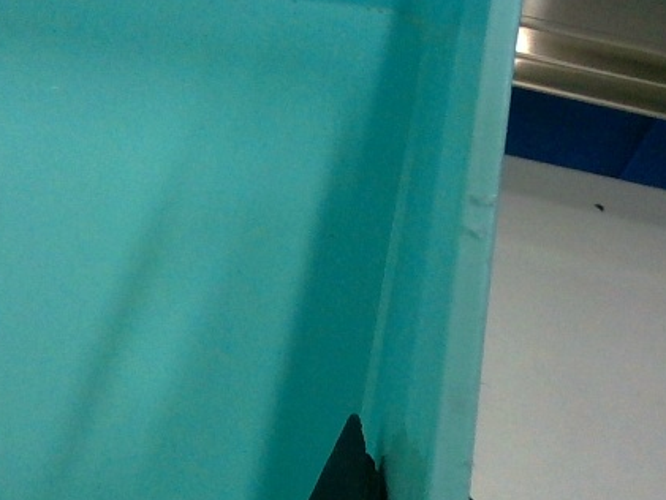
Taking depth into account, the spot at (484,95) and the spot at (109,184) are 5.1 in apart.
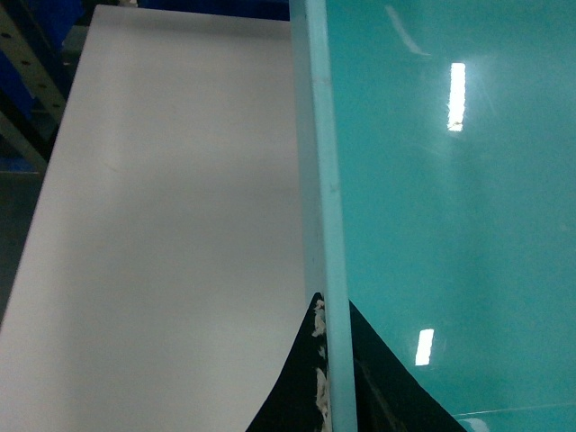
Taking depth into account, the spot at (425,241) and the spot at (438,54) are 3.7 in apart.
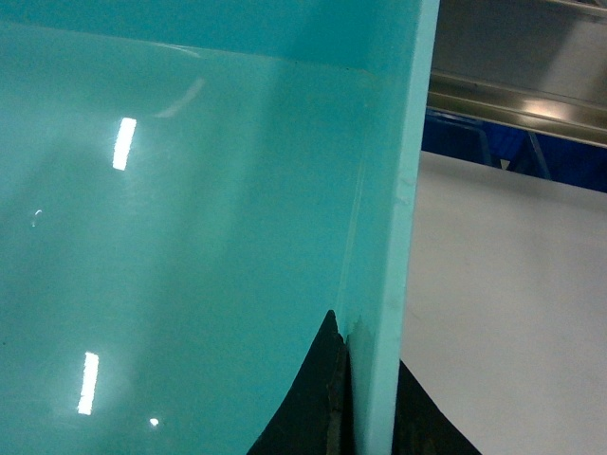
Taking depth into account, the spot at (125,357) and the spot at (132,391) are 0.6 in apart.
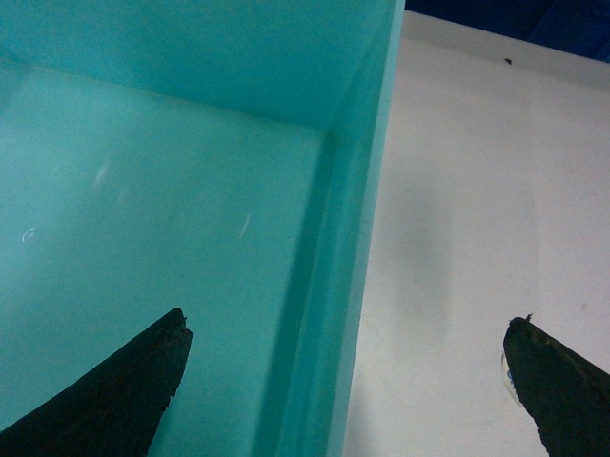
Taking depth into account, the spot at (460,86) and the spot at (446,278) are 6.0 in apart.
